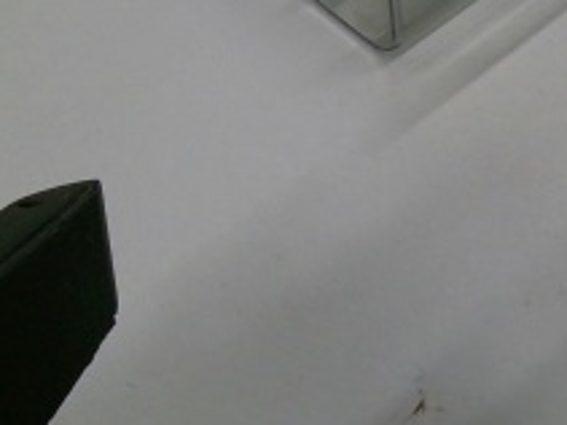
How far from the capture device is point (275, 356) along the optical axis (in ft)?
0.505

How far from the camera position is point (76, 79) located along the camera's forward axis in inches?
8.58

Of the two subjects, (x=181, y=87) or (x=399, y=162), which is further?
(x=181, y=87)

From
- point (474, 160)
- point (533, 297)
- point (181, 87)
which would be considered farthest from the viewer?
point (181, 87)

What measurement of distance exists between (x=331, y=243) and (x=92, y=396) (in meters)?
0.075

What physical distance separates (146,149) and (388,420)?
11.4 centimetres

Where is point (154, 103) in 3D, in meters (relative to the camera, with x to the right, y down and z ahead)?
(-0.043, -0.037, 0.205)

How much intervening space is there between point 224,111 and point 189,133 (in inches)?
0.53

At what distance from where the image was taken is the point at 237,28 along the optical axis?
21.4 centimetres

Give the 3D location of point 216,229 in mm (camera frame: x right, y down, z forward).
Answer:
(-19, 5, 176)

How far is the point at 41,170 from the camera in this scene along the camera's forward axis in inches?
7.89

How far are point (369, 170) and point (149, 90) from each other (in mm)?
86

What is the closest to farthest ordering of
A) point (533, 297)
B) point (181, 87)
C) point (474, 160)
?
point (533, 297)
point (474, 160)
point (181, 87)

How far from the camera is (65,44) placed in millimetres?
228

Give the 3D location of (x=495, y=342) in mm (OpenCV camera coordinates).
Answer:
(54, 33, 143)

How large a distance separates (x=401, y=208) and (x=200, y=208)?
0.061 meters

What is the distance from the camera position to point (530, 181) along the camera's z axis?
16.1cm

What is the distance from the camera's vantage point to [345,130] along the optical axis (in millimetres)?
183

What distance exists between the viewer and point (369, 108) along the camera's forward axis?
0.185m

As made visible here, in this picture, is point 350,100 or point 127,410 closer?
point 127,410

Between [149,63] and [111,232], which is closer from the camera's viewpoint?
[111,232]

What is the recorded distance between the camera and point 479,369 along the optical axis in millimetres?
141

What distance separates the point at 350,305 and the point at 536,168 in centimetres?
6.7
